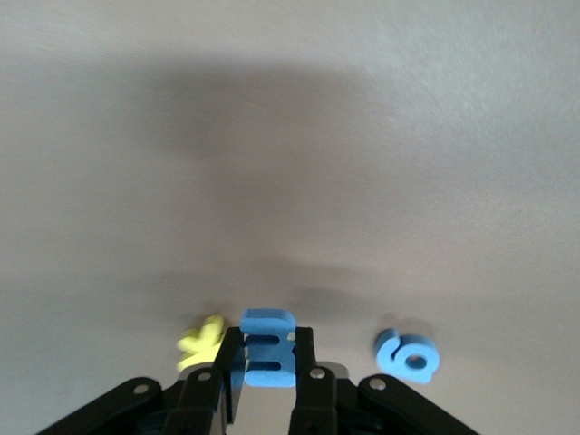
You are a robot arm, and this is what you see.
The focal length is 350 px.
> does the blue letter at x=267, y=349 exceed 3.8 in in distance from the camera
yes
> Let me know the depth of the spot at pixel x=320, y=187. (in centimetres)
I'd say 16.1 cm.
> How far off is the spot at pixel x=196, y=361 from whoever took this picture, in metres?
I'd say 0.192 m.
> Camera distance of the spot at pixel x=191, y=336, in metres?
Estimated at 0.189 m.
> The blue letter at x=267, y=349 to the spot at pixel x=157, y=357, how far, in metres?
Around 0.090 m.
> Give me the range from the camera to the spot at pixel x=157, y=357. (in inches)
Maybe 8.0 in.
